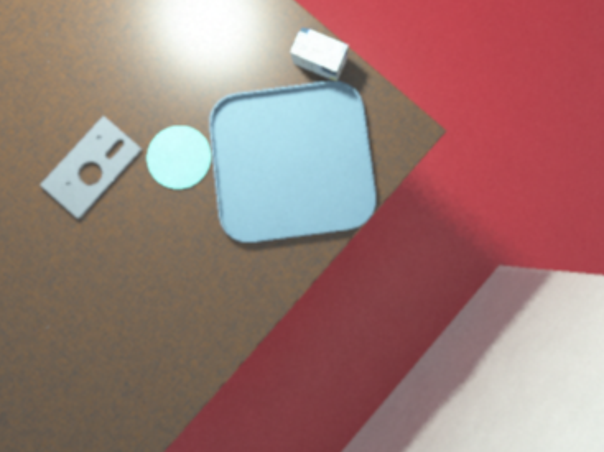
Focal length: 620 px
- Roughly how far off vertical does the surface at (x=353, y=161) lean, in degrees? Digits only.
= 90
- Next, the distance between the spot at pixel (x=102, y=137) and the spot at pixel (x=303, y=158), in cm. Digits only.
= 32
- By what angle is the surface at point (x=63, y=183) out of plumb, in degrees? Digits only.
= 89
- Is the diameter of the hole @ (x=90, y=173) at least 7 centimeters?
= No.
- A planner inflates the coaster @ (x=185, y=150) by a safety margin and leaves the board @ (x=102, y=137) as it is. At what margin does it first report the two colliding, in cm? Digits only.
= 1
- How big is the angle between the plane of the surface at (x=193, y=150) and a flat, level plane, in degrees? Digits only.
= 0
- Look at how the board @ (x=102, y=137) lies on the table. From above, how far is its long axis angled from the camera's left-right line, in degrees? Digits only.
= 49
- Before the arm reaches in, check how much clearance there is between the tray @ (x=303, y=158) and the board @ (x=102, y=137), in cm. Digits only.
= 11
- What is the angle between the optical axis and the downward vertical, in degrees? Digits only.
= 4
